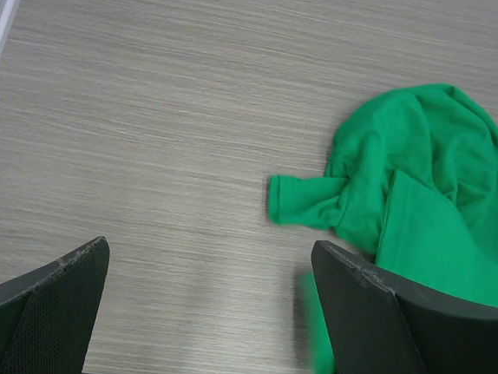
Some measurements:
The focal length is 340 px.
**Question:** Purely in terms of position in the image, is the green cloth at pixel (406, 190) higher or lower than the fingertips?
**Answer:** Higher.

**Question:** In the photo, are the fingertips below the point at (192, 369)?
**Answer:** No.

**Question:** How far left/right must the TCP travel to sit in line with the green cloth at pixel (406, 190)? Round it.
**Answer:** Right: 23 cm.

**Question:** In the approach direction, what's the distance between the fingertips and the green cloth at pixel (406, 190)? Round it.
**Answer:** 19 cm.

